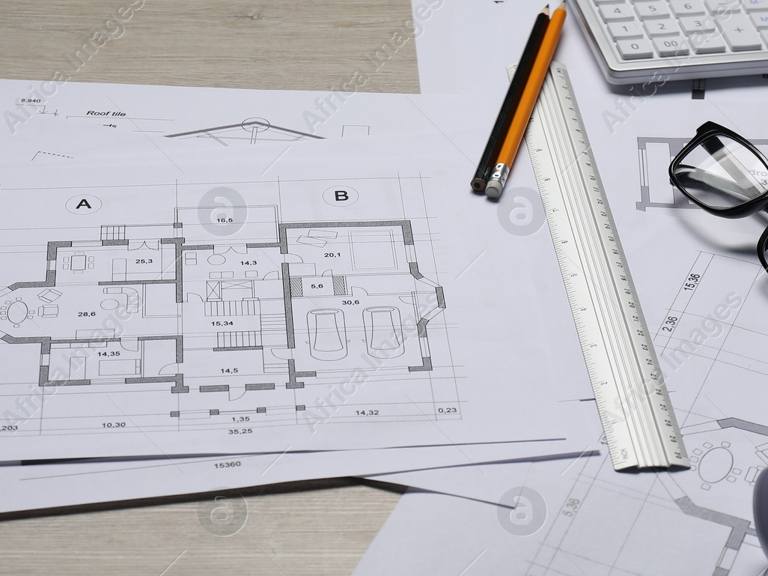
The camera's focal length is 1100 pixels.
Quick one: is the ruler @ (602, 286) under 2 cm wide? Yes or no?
no

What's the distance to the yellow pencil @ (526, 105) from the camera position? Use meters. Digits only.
0.639

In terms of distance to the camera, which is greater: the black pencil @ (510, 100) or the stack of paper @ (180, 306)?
black pencil

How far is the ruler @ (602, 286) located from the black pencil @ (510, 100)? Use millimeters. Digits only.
139

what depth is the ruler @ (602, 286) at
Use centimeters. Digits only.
56.9

